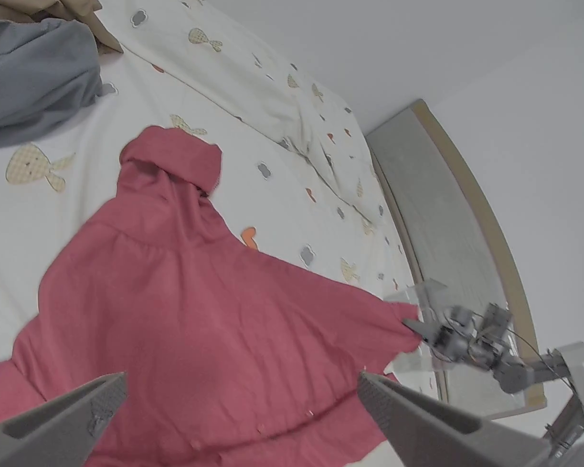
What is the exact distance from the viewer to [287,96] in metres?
0.565

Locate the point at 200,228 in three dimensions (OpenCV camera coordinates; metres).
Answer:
(-0.108, -0.007, 0.281)

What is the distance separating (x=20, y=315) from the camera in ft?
0.399

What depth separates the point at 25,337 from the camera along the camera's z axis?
109 mm

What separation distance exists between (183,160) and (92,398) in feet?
0.883

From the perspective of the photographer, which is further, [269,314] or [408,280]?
[408,280]

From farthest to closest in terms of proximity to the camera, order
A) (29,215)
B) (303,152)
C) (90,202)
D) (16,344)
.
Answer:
1. (303,152)
2. (90,202)
3. (29,215)
4. (16,344)

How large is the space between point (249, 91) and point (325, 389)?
61.8 centimetres

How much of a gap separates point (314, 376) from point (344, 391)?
8.9 cm

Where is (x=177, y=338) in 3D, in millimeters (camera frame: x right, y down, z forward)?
(-115, 110, 224)

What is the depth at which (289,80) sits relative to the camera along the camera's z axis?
2.467 ft

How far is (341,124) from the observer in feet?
3.233

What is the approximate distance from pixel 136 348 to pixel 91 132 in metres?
0.271

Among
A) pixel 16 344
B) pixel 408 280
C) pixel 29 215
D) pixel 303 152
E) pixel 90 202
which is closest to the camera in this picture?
pixel 16 344

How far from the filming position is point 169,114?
0.370m

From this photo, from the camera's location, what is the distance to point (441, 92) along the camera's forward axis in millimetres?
1229

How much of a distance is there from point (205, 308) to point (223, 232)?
3.92 inches

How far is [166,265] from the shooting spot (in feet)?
0.778

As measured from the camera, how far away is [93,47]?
0.680 feet

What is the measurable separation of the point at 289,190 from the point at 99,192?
38.2cm

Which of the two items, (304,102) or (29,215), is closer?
(29,215)

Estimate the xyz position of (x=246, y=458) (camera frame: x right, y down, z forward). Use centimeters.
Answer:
(-3.9, 26.0, 21.7)

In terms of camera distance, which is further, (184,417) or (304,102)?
(304,102)
